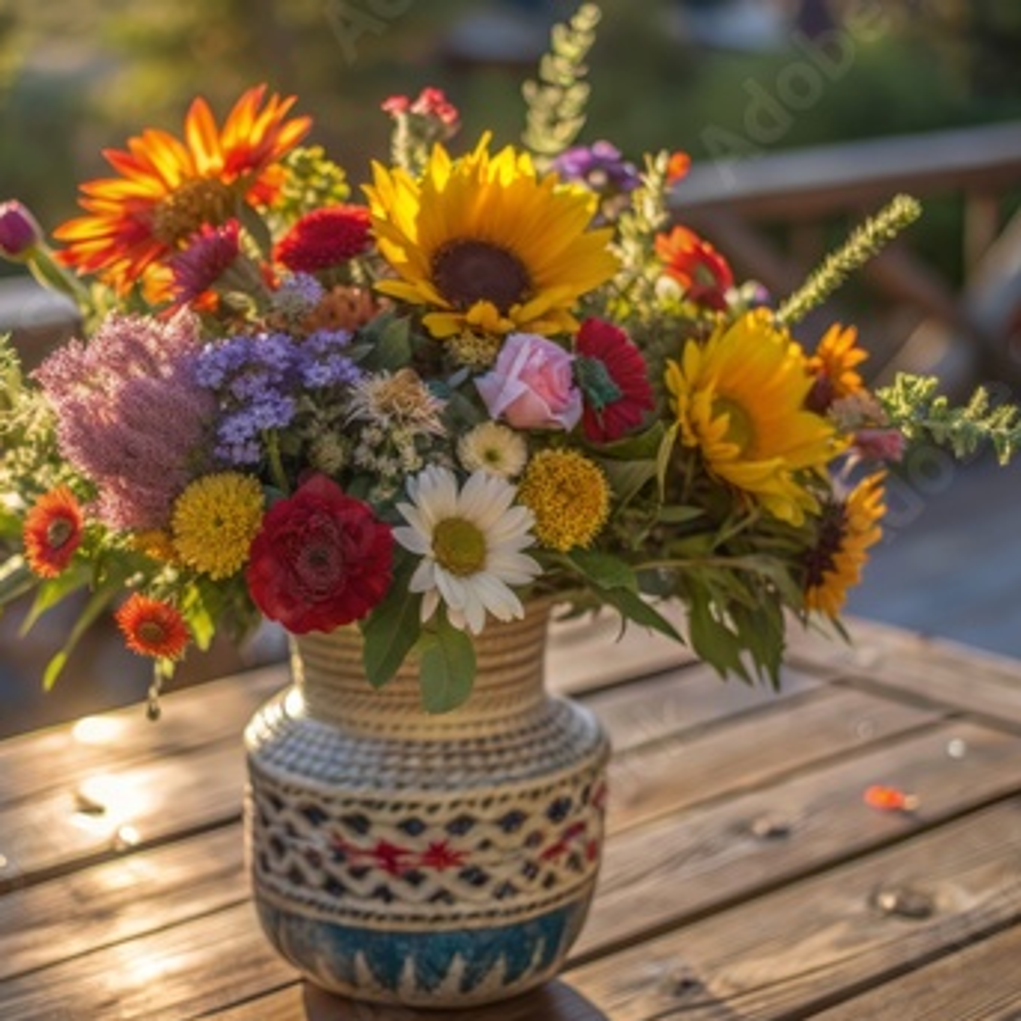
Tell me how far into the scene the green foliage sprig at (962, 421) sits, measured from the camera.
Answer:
The distance from the camera to the green foliage sprig at (962, 421) is 1.54 m.
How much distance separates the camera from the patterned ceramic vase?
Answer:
From the look of it, the patterned ceramic vase is 1.61 m from the camera.
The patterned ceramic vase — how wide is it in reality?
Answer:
In reality, the patterned ceramic vase is 0.20 m wide.
